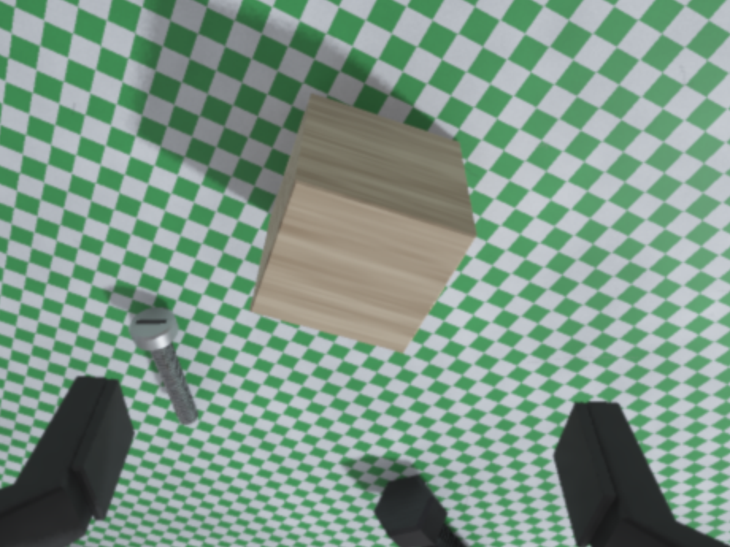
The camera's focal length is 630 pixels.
(1) How much more distant from the viewpoint is the bolt @ column 157, row 338 than point column 16, row 30?
Solution: Roughly 6.3 centimetres farther from the camera.
(2) How much more distant from the viewpoint is point column 472, row 268 than the cube @ column 364, row 227?
Solution: Roughly 7.5 centimetres farther from the camera.
(3) How much more distant from the viewpoint is point column 165, row 497 than point column 514, row 237?
Solution: Roughly 13.2 centimetres farther from the camera.
(4) How much more distant from the viewpoint is point column 372, row 520 than point column 654, row 439?
Solution: Roughly 6.2 centimetres farther from the camera.
(5) Let me know the depth of point column 510, row 514.
Solution: 36.3 centimetres.
